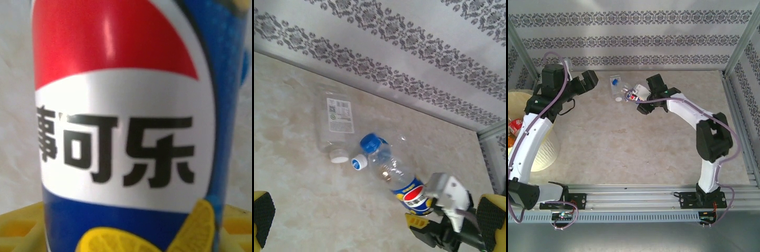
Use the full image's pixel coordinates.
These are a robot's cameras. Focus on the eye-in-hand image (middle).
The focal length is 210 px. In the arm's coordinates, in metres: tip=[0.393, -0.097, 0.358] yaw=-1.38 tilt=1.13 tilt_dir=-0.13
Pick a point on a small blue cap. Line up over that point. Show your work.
Small blue cap: pixel (359, 163)
Spot straight below the gripper: (260, 243)
Gap right in the picture ≈ 0.149 m
Gap up in the picture ≈ 0.159 m
Picture right, in the arm's axes = (cos(yaw), sin(yaw)) = (cos(-1.38), sin(-1.38)) = (0.190, -0.982)
Picture up, in the arm's axes = (-sin(yaw), cos(yaw)) = (0.982, 0.190)
Move = gap right · picture right + gap up · picture up = 0.149 · (0.190, -0.982) + 0.159 · (0.982, 0.190) = (0.184, -0.116) m
New position = tip + move = (0.393, -0.097) + (0.184, -0.116) = (0.577, -0.213) m
Length of the move = √(0.184² + (-0.116)²) = 0.218 m
Already lined up (within 0.02 m)? 0.218 ≥ 0.02, so no
